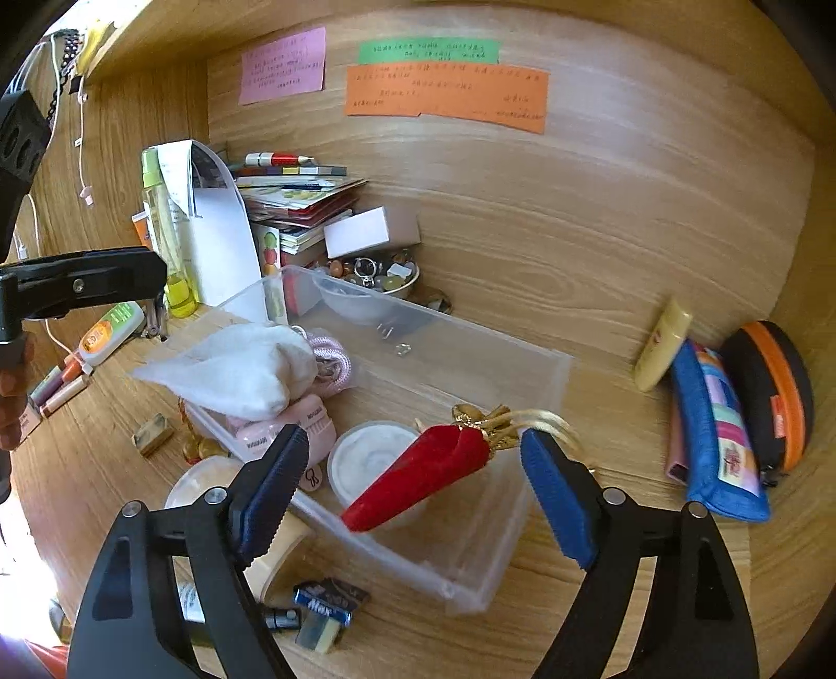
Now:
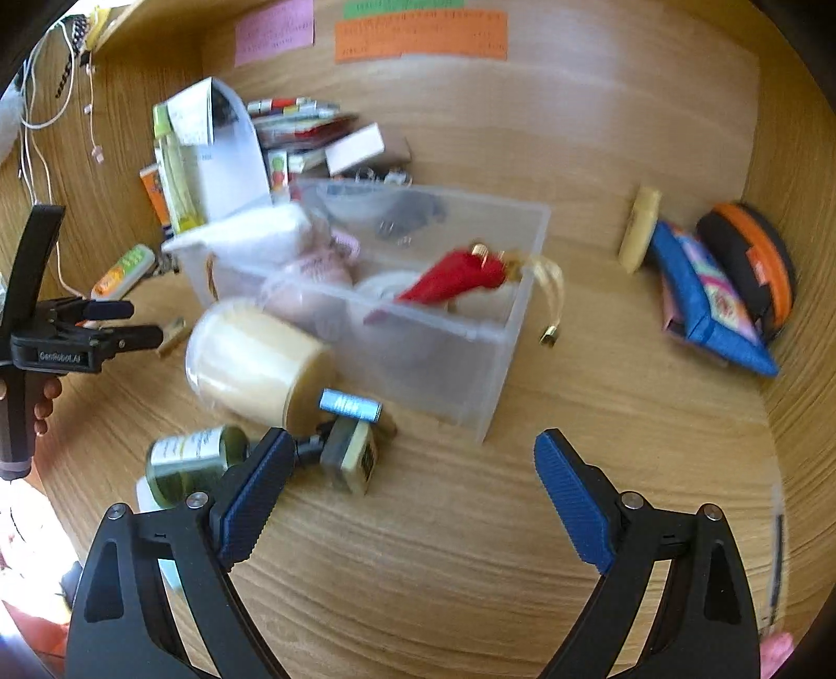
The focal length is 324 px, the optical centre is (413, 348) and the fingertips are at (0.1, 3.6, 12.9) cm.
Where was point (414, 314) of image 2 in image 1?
[386, 553]
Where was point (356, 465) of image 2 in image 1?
[328, 650]
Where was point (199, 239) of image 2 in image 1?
[165, 383]
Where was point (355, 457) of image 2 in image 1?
[326, 647]
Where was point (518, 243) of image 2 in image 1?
[527, 388]
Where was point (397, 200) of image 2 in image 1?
[398, 310]
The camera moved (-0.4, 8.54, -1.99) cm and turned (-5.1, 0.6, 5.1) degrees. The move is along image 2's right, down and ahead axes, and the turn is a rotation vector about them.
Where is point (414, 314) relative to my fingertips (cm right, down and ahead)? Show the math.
Same point in image 1: (386, 553)
Lens distortion: too large to triangulate
Depth ≈ 13.1 cm
Right of the camera = (x - centre x) * depth / focal length = (414 - 413) * 13.1 / 324 = 0.0 cm
Down from the camera = (y - centre y) * depth / focal length = (314 - 348) * 13.1 / 324 = -1.4 cm
Offset = (right, down, depth) - fingertips = (0.0, -1.4, 13.1) - (0.1, 3.6, 12.9) = (-0.1, -5.0, 0.2) cm
Would closing now pinch that exact spot? no
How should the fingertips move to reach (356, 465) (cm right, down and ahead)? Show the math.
Same point in image 1: (328, 650)
Lens distortion: too large to triangulate
Depth ≈ 12.9 cm
Right of the camera ≈ -2.4 cm
Down from the camera ≈ 5.0 cm
Offset = (right, down, depth) - fingertips = (-2.4, 5.0, 12.9) - (0.1, 3.6, 12.9) = (-2.5, 1.4, 0.0) cm
Would closing now pinch that exact spot? maybe
